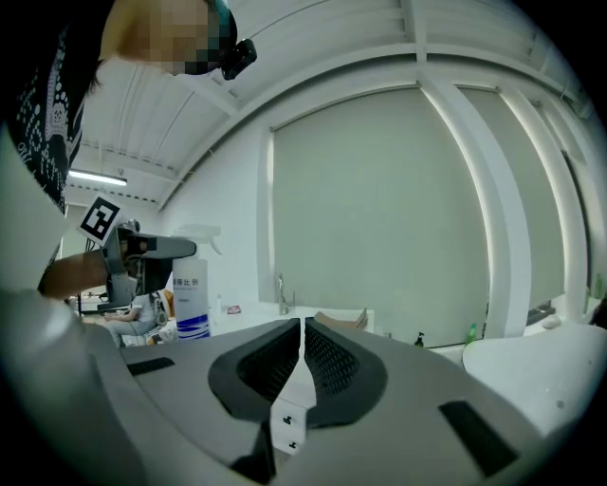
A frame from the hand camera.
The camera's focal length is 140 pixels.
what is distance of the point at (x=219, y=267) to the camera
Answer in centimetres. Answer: The point at (x=219, y=267) sits about 124.1 cm away.
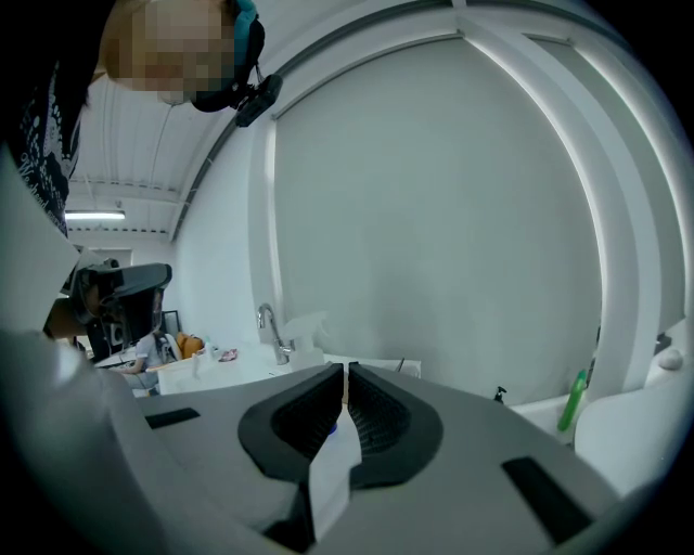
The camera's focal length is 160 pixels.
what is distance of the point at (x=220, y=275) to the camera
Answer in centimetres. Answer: The point at (x=220, y=275) sits about 100.1 cm away.
